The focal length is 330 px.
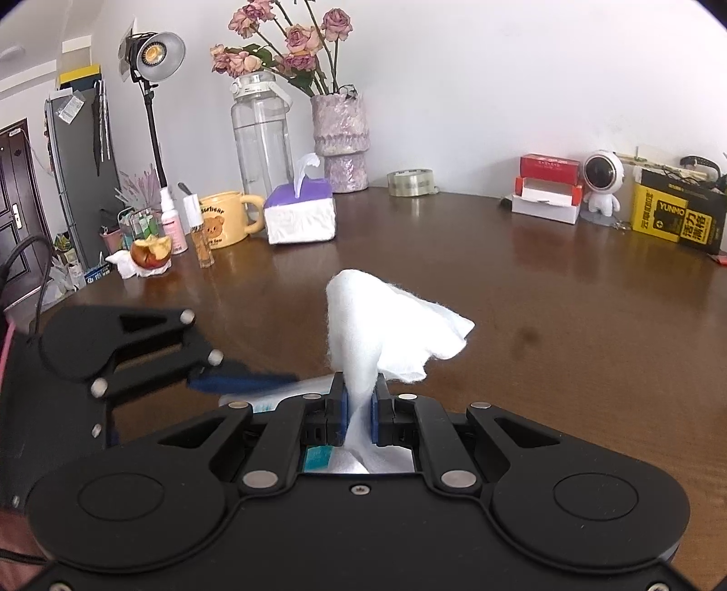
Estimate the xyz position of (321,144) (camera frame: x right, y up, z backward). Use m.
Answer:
(-0.084, 0.351, -0.740)

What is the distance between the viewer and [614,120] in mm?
453

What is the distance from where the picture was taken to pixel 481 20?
19.56 inches

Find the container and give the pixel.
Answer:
(318, 457)

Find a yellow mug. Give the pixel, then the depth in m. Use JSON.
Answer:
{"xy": [225, 218], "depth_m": 0.527}

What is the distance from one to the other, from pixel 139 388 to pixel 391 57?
0.811m

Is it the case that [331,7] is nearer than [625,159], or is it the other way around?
[625,159]

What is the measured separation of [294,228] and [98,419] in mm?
403

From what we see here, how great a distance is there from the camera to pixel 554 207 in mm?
500

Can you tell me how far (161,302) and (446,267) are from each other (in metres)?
0.364

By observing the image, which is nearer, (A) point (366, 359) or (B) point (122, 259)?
(A) point (366, 359)

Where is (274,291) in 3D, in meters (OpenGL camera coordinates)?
(-0.095, 0.002, -0.379)

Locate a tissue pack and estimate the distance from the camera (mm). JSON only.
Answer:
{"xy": [300, 218], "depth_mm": 475}

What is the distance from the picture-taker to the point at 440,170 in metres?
0.727

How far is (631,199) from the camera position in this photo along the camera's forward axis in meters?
0.463

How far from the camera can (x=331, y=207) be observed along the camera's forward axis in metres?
0.474

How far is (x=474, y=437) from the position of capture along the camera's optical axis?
76 mm

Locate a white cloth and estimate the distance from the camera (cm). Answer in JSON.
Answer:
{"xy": [386, 328], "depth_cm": 14.0}

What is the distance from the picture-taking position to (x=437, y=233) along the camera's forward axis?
19.25 inches

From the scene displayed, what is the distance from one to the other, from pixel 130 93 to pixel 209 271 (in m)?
2.051
